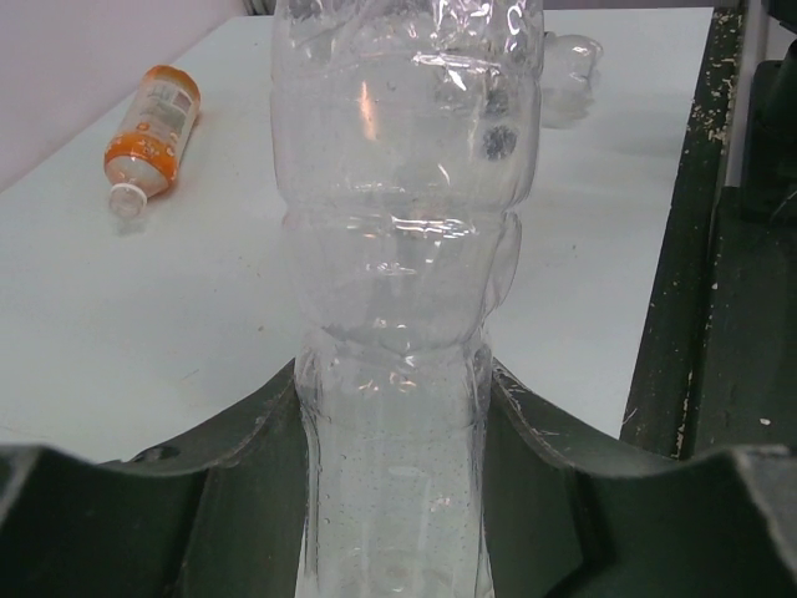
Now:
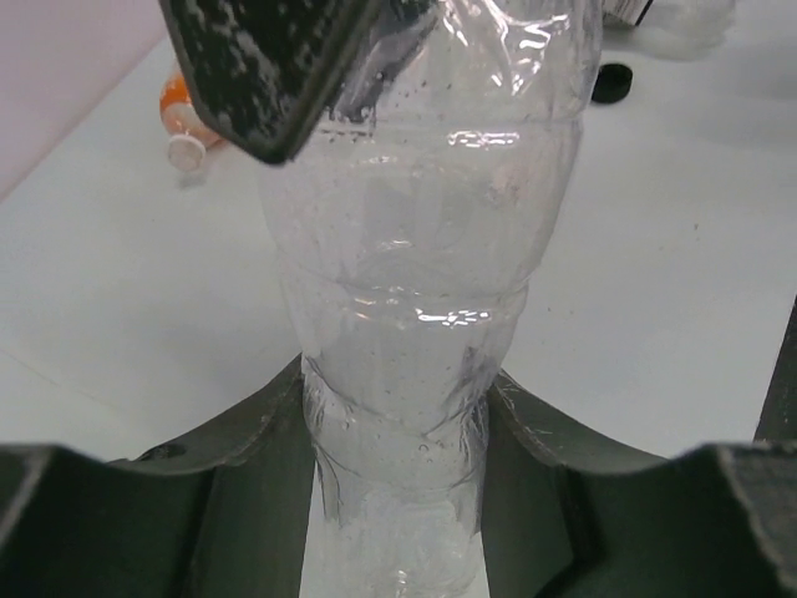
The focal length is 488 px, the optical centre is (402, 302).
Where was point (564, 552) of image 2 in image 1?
on the gripper
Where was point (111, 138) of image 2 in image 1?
[50, 194]
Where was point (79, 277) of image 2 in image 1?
[5, 317]
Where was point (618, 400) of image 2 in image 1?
hidden
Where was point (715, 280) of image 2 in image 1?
[590, 286]
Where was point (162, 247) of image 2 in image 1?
[97, 286]
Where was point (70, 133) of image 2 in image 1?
[5, 190]
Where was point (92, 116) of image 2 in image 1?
[31, 175]
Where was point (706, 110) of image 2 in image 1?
[577, 162]
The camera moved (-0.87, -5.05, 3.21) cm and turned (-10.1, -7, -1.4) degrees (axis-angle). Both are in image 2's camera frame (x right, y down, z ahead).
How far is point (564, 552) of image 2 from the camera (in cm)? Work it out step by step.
In image 1: it moves with the camera, so can't triangulate
Depth by eye ≈ 6.2 cm
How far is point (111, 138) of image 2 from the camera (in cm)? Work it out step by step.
In image 1: (50, 194)
Lens distortion: small
With the camera's turn undone = (50, 194) rotated by (10.1, 7, 1.4) degrees = (121, 104)
Parallax in y = 104 − 138 = -34 px
Pixels from centre = 104 − 302 = -198 px
Depth = (focal length × move down − pixels from centre × move ahead) ÷ parallax = (488 × (-5.05) − (-198) × 3.21) ÷ (-34) = (-2464.4 − (-635.58)) ÷ (-34) = -1828.82 ÷ (-34) = 53.8 cm
